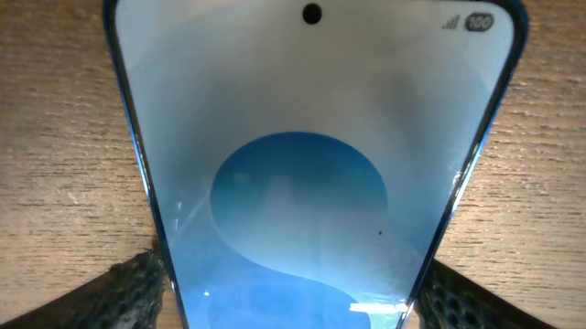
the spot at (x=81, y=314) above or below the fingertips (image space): below
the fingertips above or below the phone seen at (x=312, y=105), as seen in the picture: below
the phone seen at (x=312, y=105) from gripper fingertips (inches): 2.2
